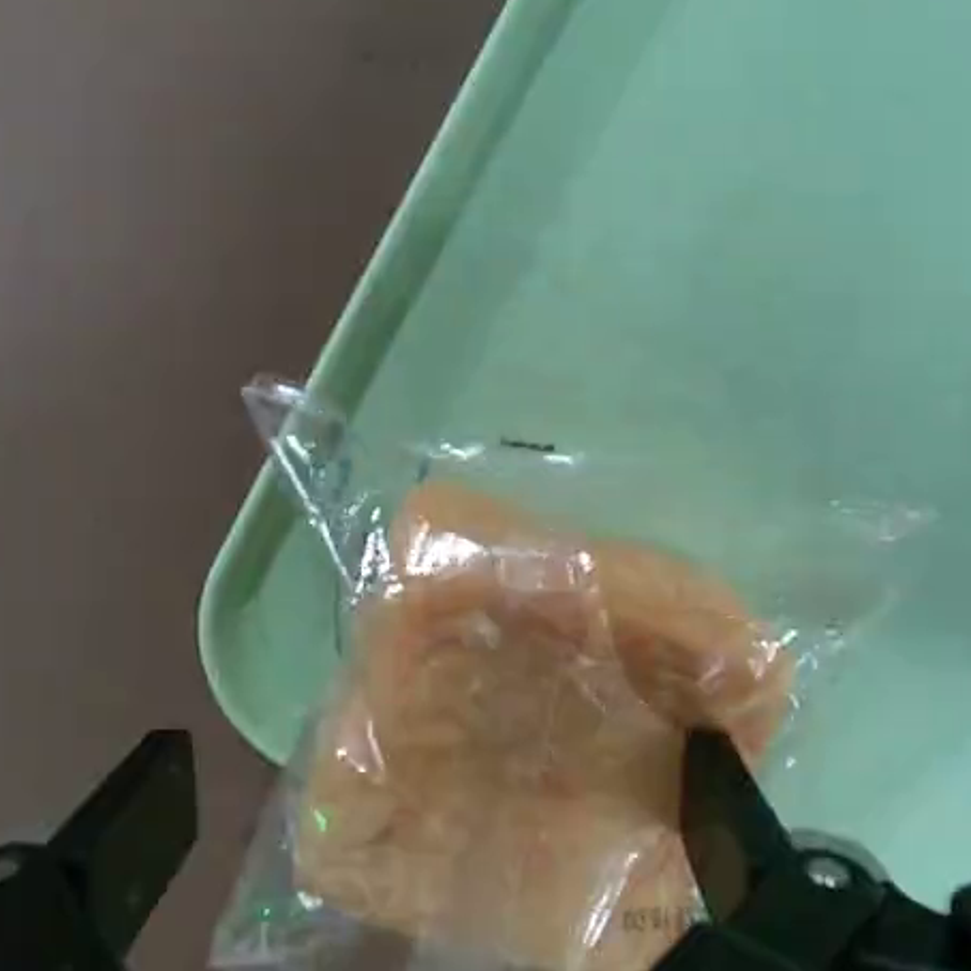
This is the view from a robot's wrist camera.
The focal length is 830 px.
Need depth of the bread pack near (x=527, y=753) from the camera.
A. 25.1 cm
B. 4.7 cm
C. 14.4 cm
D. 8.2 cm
C
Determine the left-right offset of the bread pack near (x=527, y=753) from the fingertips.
right 1.5 cm
